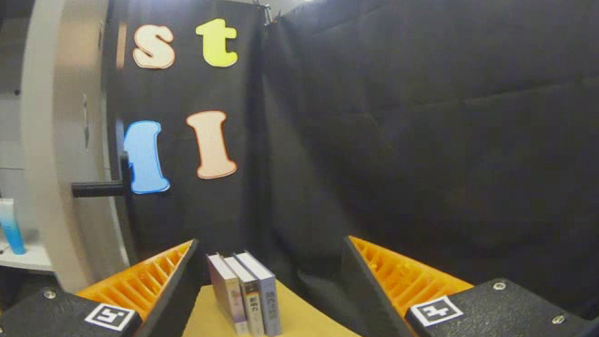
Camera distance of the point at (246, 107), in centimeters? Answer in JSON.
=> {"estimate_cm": 129.9}
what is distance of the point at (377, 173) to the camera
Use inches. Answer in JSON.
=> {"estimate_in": 36.3}
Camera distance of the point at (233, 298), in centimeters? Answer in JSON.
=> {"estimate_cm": 56.3}
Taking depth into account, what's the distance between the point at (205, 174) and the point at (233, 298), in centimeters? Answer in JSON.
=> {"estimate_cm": 76.4}
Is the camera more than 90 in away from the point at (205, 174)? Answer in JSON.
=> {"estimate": false}
